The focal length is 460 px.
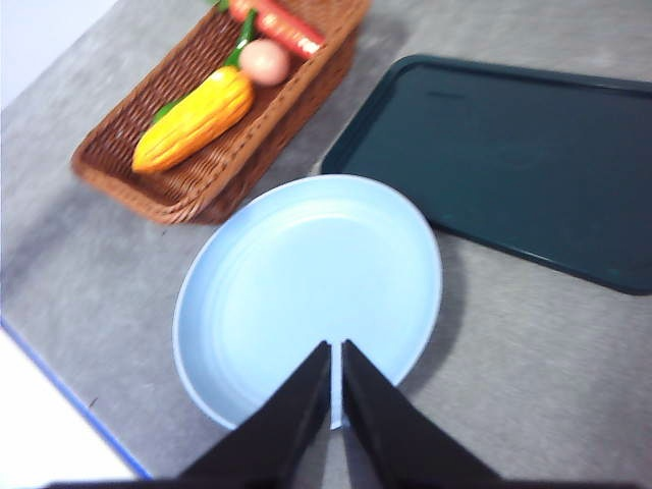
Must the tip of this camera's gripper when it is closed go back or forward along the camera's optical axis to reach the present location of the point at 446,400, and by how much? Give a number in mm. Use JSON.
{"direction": "forward", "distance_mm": 149}

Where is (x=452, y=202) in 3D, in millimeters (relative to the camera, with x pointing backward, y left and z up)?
(-344, -89, 31)

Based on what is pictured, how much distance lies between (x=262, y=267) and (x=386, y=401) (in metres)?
0.294

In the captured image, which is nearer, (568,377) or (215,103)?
(568,377)

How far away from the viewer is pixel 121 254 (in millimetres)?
438

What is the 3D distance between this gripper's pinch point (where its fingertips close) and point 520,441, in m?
0.178

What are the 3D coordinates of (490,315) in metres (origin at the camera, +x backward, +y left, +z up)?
(-0.291, -0.099, -0.046)

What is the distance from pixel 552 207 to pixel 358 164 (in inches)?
6.25

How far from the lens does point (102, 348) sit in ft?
1.257

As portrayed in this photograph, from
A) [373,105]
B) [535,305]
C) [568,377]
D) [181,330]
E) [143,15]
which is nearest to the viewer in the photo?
[568,377]

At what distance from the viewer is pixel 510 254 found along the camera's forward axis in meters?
0.306

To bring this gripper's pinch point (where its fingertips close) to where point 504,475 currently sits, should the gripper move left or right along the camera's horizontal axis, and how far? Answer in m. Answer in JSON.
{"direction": "right", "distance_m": 0.089}

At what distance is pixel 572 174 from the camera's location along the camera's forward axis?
12.65 inches

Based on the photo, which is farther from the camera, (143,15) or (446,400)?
(143,15)

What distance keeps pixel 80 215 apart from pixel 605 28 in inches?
20.86

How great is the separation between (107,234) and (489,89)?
384 millimetres

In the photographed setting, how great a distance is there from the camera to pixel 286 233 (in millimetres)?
379

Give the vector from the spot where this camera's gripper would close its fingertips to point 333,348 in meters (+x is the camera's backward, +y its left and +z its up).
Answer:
(-0.179, 0.001, -0.040)

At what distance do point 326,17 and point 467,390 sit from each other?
383 mm

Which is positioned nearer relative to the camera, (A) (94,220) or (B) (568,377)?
(B) (568,377)

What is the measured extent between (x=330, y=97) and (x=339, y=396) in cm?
31.2

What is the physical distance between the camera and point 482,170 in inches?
13.74

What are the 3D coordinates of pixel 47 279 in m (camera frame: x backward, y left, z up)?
(-0.455, 0.282, -0.036)

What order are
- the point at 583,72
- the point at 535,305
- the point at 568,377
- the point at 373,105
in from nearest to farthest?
the point at 568,377 → the point at 535,305 → the point at 583,72 → the point at 373,105

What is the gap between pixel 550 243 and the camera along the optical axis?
30.0 cm

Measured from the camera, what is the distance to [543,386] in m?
0.259

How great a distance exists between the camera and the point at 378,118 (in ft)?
1.370
